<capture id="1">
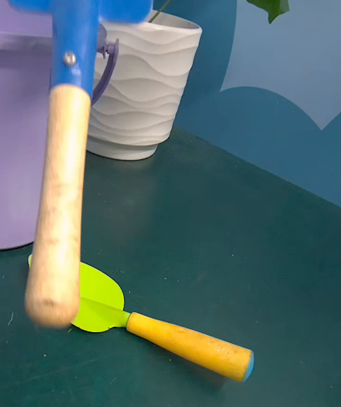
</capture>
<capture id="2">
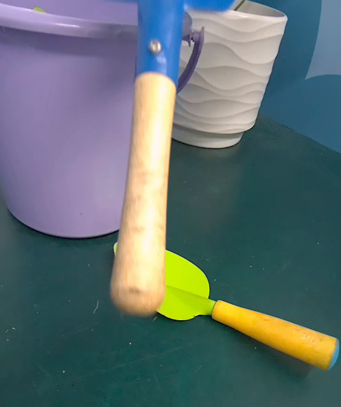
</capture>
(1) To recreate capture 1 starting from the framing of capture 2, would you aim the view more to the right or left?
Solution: Right.
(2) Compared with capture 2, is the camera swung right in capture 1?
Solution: Yes.
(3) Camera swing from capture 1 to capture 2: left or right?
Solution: Left.
